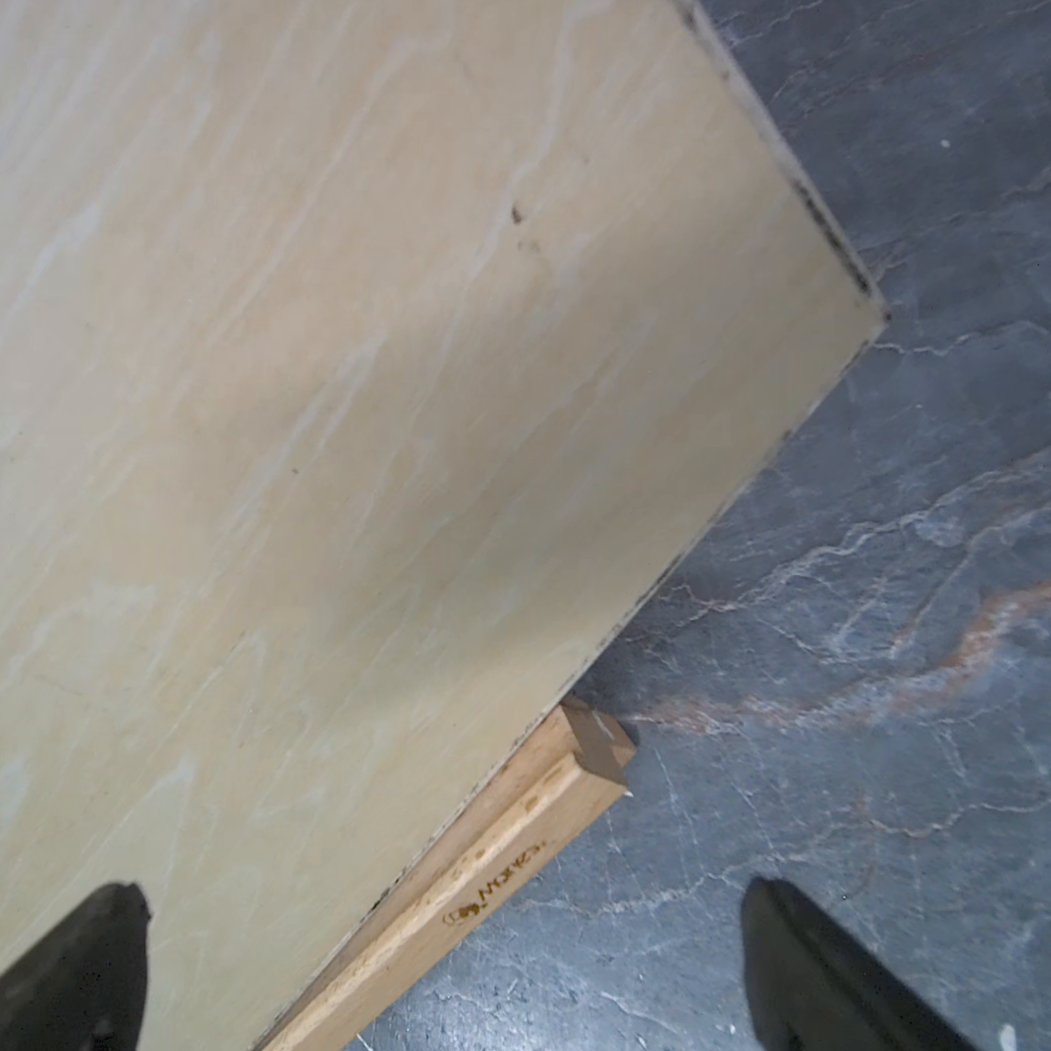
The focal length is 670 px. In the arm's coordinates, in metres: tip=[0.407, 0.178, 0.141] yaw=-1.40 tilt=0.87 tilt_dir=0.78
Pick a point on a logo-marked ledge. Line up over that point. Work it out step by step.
Logo-marked ledge: at (554, 799)
Where the gripper would land: (696, 800)
Error right in the picture ≈ -0.018 m
Error up in the picture ≈ 0.006 m
Picture right, in the arm's axes = (cos(yaw), sin(yaw)) = (cos(-1.40), sin(-1.40)) = (0.170, -0.985)
Picture up, in the arm's axes = (-sin(yaw), cos(yaw)) = (0.985, 0.170)
Move = error right × picture right + error up × picture up = -0.018 × (0.170, -0.985) + 0.006 × (0.985, 0.170) = (0.003, 0.019) m
Target = tip + move = (0.407, 0.178) + (0.003, 0.019) = (0.410, 0.197) m
Length of the move = √(0.003² + 0.019²) = 0.019 m
Lined up to begin with (within 0.02 m)? 0.019 < 0.02, so yes
